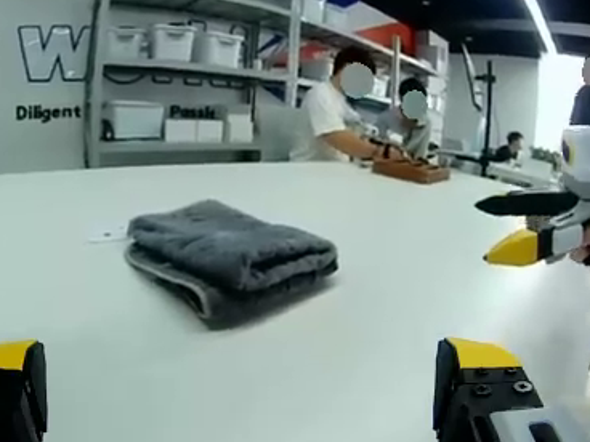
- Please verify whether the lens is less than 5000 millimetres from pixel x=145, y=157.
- Yes
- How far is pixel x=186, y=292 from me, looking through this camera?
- 349 millimetres
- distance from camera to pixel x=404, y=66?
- 4046 millimetres
